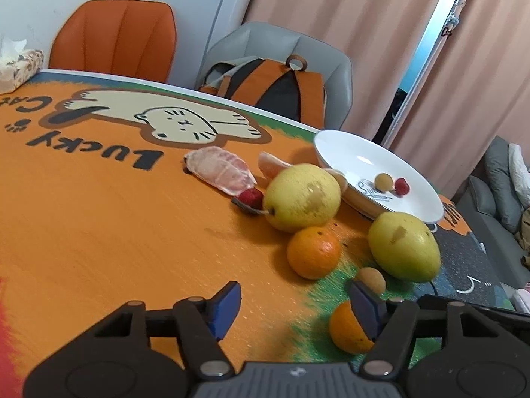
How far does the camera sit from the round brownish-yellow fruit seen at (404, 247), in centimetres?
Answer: It's roughly 23.3 cm from the lens.
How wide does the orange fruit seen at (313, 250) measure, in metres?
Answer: Best guess: 0.042 m.
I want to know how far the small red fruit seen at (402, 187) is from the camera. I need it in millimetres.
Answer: Roughly 395 mm from the viewpoint.
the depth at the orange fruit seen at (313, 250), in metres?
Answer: Estimated at 0.210 m.
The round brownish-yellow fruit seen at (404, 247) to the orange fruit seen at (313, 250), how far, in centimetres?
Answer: It comes to 8.6 cm.
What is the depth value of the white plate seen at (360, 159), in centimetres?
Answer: Estimated at 42.4 cm.
